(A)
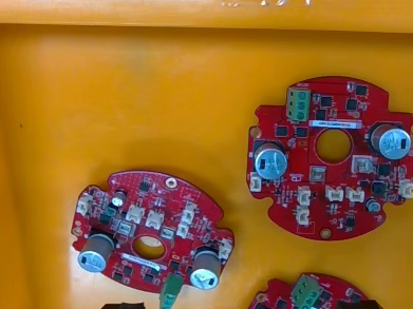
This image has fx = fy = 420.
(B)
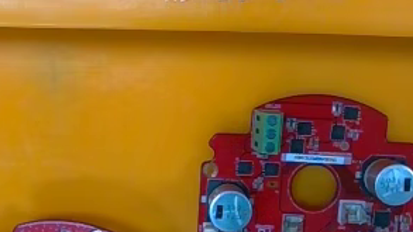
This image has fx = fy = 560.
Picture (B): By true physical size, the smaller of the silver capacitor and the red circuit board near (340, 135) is the silver capacitor.
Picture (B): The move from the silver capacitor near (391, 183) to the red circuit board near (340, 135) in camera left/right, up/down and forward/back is 2 centimetres left, 2 centimetres up and 1 centimetre forward.
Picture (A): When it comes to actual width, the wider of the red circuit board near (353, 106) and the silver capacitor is the red circuit board.
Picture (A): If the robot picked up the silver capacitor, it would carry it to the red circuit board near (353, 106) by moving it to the right in the frame.
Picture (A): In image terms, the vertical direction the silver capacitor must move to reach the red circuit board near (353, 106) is up.
